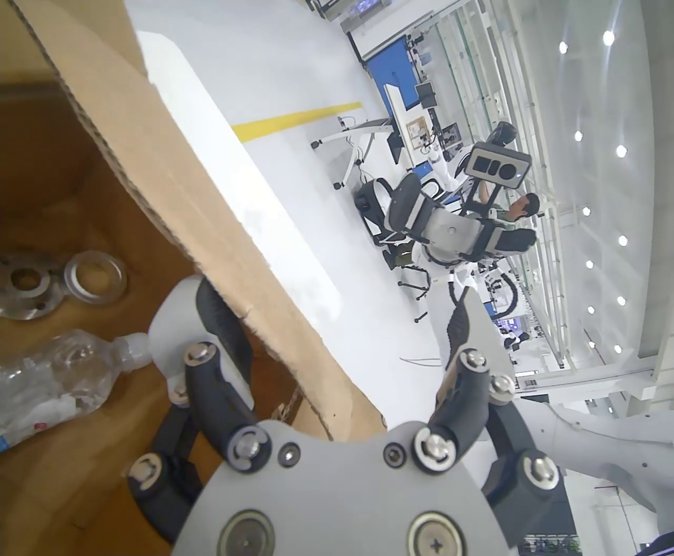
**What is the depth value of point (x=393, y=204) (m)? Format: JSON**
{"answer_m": 0.24}

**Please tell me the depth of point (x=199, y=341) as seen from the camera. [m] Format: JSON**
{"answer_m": 0.08}

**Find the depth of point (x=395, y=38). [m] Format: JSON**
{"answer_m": 4.48}

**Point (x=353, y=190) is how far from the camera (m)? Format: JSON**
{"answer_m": 2.70}

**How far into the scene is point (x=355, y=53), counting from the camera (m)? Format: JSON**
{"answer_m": 4.63}

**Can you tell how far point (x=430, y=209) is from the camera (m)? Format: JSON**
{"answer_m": 0.27}

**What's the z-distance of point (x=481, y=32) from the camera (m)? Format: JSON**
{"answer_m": 4.78}

